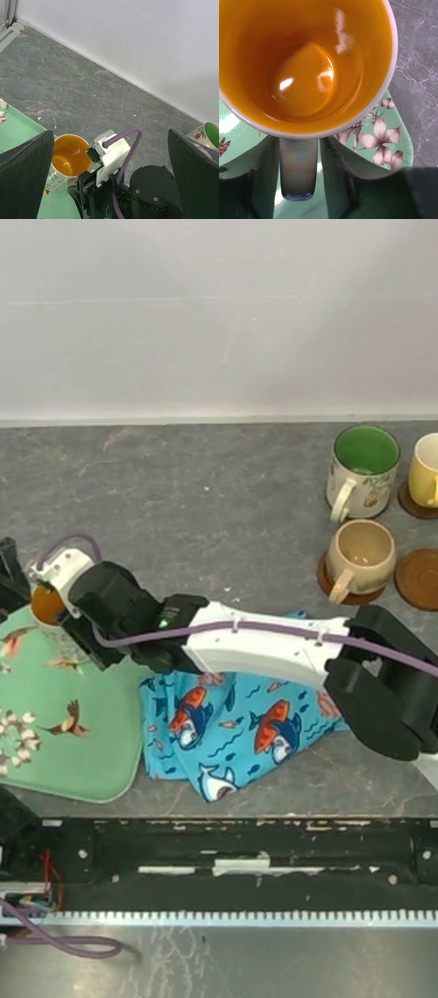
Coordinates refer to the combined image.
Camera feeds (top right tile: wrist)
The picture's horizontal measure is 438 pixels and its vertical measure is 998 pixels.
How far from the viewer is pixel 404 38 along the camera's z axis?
0.22 m

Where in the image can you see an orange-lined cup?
(301,63)

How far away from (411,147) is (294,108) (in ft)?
0.41

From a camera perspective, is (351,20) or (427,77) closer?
(351,20)

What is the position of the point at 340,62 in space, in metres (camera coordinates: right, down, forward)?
(0.008, -0.033, 0.139)

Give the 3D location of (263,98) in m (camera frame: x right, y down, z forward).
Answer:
(-0.043, -0.007, 0.127)

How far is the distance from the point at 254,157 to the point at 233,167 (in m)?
0.01

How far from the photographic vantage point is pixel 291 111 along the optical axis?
0.475 ft

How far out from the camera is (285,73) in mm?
144

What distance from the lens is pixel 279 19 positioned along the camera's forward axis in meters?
0.12

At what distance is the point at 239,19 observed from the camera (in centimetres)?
9.6

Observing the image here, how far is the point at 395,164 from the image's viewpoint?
0.703 feet

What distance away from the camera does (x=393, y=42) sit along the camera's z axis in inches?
3.61

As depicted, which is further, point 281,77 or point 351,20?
point 281,77

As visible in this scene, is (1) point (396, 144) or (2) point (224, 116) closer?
(2) point (224, 116)

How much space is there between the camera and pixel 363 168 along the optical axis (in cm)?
7.7

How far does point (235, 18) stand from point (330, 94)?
3.14 inches

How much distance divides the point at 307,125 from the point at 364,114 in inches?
1.01
